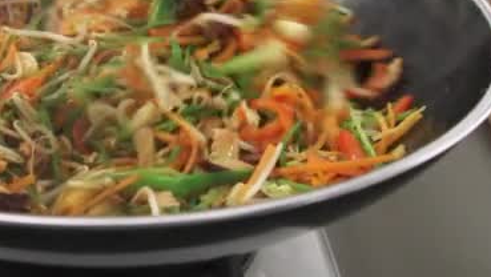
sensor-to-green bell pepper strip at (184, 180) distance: 532 mm
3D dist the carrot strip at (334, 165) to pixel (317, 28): 88 mm
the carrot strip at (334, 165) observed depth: 548 mm
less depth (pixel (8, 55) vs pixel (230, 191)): pixel (230, 191)
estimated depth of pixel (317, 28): 614 mm
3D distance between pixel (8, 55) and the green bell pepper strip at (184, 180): 131 mm
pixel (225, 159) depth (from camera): 555 mm
